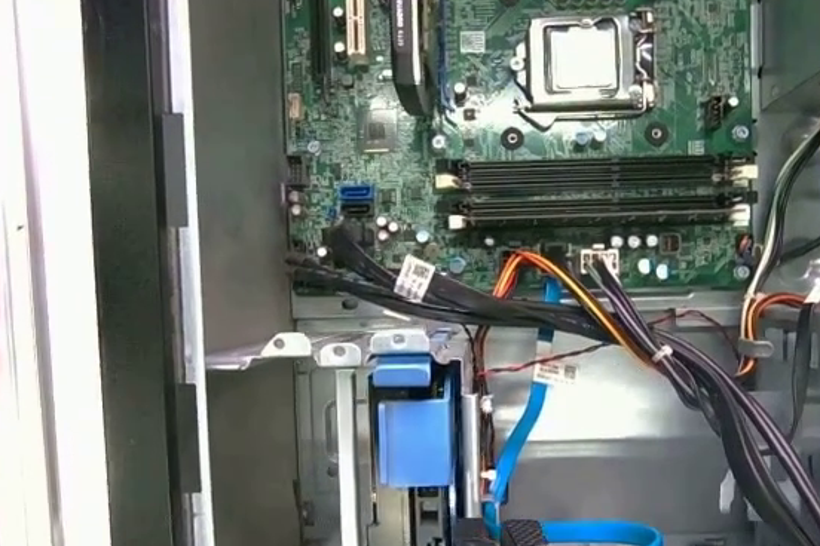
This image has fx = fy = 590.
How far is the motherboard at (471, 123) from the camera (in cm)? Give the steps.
True size: about 24.6 cm
Edge pixels: (285, 123), (752, 123)
Apparent size = 752 - 285 = 467 px
Depth = focal length * true size / apparent size = 590 * 24.6 / 467 = 31.1 cm
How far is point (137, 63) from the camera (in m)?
0.16
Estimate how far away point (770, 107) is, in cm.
30.9
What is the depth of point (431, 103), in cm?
29.1
